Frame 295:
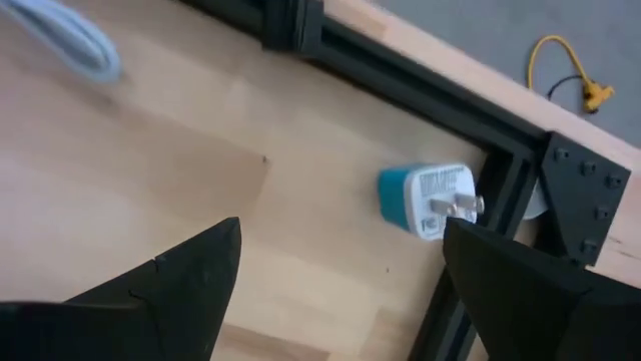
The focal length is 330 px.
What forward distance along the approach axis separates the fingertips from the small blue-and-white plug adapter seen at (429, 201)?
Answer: 36 millimeters
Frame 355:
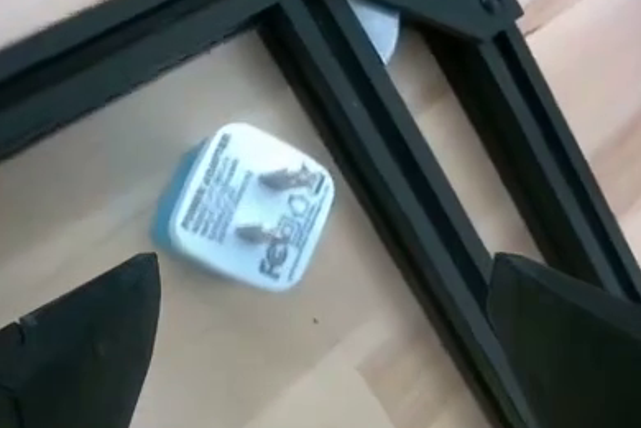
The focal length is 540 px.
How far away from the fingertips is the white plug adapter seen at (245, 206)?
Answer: 26 millimeters
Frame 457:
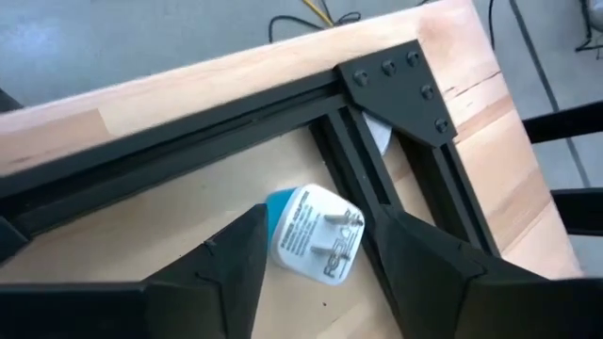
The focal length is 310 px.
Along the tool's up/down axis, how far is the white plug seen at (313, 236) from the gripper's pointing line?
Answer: down by 5 millimeters
